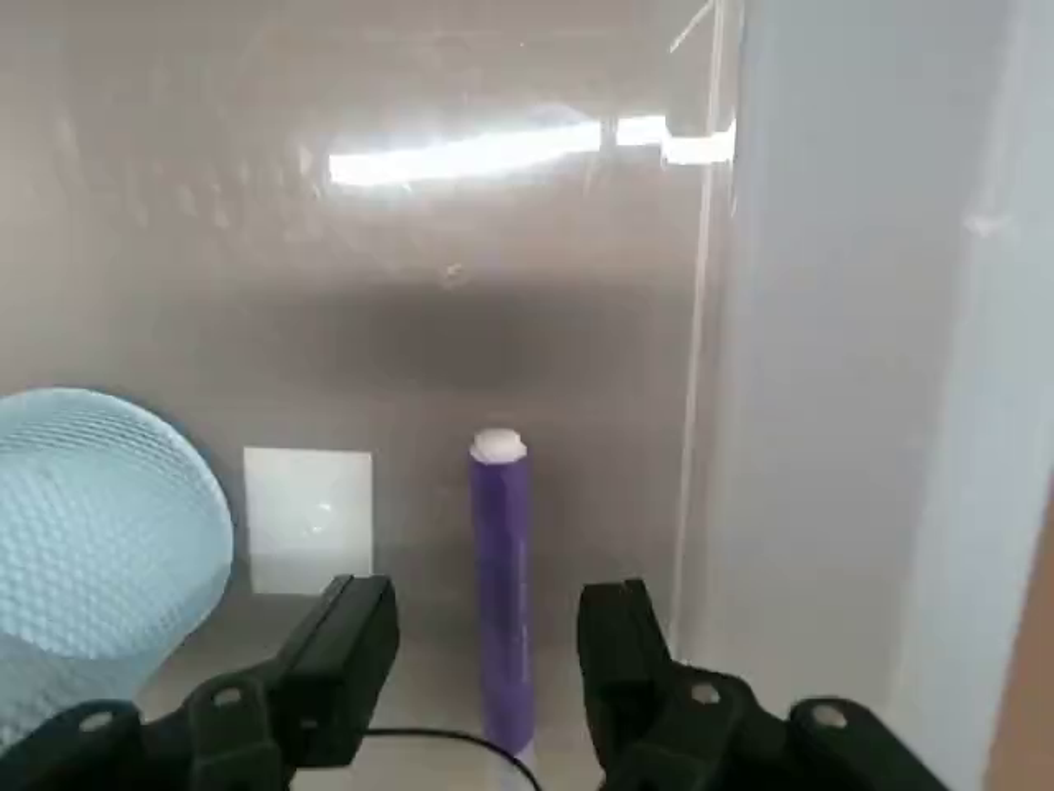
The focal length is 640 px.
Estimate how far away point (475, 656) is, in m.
0.196
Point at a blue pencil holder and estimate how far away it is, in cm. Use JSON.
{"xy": [97, 544], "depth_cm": 12.9}
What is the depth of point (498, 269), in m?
0.168
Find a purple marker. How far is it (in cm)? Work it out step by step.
Pixel: (498, 575)
Edge pixels: (478, 595), (529, 593)
Apparent size = √((529 − 478)² + (595 − 593)²) = 51 px
Real size ≈ 1.5 cm
Depth = focal length × real size / apparent size = 640 × 1.5 / 51 = 18.8 cm
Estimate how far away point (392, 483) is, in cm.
18.1
